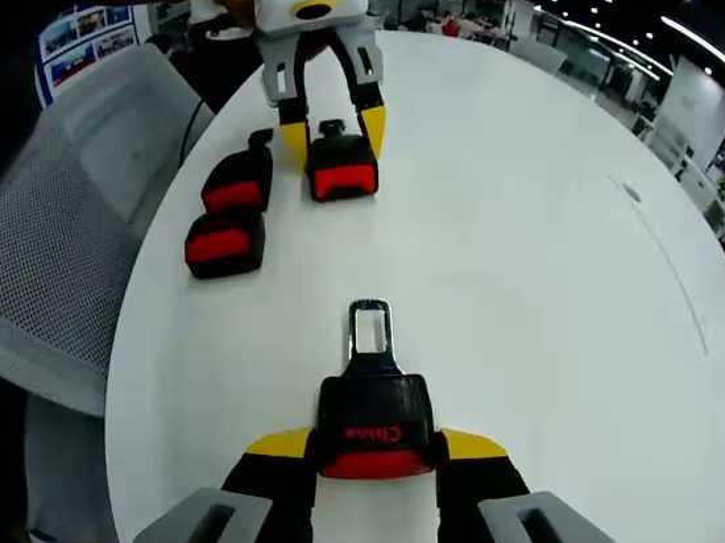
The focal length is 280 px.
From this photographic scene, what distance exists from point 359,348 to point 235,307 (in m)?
0.084

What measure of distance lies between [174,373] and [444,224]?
21.7cm

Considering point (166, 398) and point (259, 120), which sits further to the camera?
point (259, 120)

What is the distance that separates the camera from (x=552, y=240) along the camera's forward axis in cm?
20.1

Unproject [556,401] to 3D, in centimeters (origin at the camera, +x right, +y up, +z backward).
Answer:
(12.0, -7.7, -12.7)

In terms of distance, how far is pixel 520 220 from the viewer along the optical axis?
0.213 metres

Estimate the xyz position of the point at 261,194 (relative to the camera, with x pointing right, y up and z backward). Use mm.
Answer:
(-76, 60, -197)

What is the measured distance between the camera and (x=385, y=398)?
4.33 inches

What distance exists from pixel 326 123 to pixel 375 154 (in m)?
0.101

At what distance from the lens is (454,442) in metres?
0.084

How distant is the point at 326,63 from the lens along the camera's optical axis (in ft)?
1.711

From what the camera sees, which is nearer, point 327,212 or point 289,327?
point 289,327

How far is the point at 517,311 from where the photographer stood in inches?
6.43

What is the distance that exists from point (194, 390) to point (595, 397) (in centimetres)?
25.9

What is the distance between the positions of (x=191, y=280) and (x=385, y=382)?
155 millimetres

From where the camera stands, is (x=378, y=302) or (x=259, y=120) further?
(x=259, y=120)

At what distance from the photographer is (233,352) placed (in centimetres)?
14.8

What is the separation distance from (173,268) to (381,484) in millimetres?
207

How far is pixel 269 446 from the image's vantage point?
0.079m

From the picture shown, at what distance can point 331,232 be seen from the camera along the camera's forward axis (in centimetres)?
20.0

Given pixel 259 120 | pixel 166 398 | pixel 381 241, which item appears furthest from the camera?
pixel 259 120

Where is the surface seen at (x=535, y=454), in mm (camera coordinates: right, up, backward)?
(99, -101, -111)

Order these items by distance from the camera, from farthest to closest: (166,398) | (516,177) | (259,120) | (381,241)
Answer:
(259,120)
(516,177)
(381,241)
(166,398)
